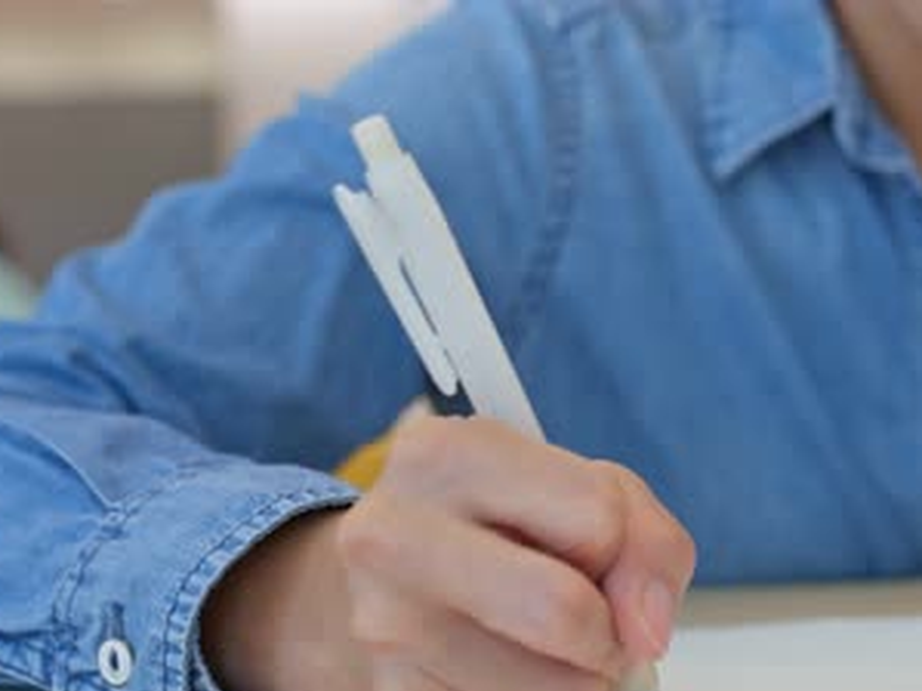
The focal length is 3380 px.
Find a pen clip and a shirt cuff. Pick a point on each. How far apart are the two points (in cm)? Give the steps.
Pen clip: pixel (399, 282), depth ≈ 68.2 cm
Shirt cuff: pixel (171, 593), depth ≈ 74.0 cm
Difference in the image plane ≈ 8.7 cm
Depth difference = 74.0 - 68.2 = 5.8 cm
Total distance = sqrt(difference in the image plane^2 + depth difference^2) = sqrt(8.7^2 + 5.8^2) = 10.5 cm
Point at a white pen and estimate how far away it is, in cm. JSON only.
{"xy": [451, 316], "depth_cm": 67.4}
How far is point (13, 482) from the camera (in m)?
0.807
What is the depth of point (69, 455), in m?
0.795
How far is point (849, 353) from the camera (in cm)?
105.7
